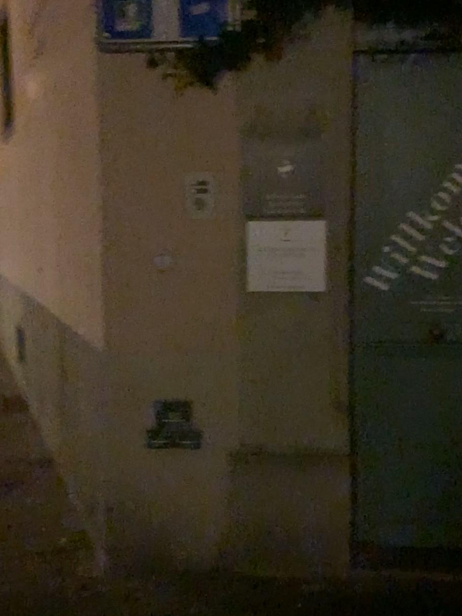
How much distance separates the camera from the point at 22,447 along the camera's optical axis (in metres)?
4.92

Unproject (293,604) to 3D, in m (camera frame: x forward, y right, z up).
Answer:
(2.94, 0.23, -1.08)

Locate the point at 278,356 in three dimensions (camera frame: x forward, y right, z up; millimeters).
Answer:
(3181, 187, -191)

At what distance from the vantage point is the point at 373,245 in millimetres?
3109

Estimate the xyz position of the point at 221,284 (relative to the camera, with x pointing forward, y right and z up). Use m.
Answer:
(3.21, -0.04, 0.10)

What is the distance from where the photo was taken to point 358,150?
3.05 m

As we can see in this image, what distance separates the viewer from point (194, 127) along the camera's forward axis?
3.19 meters

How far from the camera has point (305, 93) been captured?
306 cm

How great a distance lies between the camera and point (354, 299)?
124 inches

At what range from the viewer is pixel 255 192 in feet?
10.2

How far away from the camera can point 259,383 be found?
3235mm

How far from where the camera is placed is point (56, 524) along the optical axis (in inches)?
150
